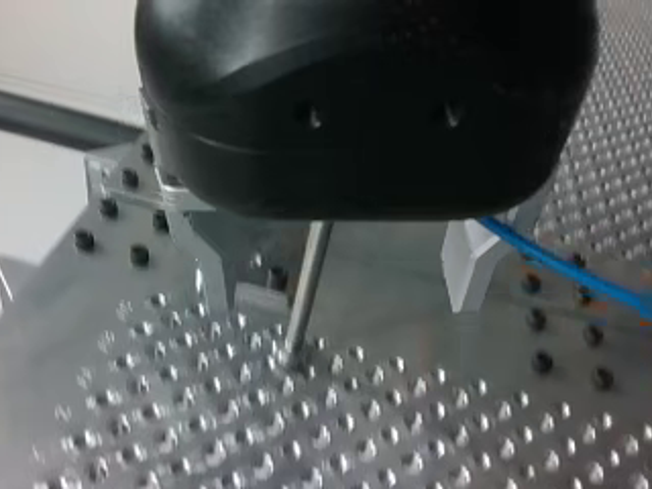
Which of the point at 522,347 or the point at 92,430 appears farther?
the point at 522,347

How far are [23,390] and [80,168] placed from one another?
1382 millimetres

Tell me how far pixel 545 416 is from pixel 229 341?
15.2 centimetres

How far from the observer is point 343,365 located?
0.961 feet

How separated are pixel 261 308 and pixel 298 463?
0.09 metres

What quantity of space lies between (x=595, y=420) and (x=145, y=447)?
0.679 feet

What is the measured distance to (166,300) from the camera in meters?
0.30

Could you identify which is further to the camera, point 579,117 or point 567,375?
point 579,117

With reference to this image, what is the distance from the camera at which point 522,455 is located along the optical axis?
0.901ft

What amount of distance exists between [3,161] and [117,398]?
1.43m

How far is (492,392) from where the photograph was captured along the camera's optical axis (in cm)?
29.8

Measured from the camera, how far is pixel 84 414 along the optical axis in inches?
9.70

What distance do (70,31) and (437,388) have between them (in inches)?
63.36

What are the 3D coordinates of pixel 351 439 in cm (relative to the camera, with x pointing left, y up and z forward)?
(-1.1, -8.3, 26.3)

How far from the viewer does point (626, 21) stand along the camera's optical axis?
31.03 inches

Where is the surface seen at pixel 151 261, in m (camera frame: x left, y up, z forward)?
(0.091, -0.009, 0.321)

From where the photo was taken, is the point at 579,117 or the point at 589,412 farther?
the point at 579,117

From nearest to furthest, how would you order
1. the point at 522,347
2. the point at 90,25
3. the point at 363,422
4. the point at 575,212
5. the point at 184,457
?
1. the point at 184,457
2. the point at 363,422
3. the point at 522,347
4. the point at 575,212
5. the point at 90,25

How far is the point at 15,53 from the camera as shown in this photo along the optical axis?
1659mm

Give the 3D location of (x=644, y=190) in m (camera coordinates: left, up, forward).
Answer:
(-0.238, 0.040, 0.478)

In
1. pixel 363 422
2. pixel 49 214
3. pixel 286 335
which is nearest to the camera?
pixel 363 422

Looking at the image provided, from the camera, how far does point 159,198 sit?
1.181ft

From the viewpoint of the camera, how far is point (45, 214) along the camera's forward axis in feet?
4.53
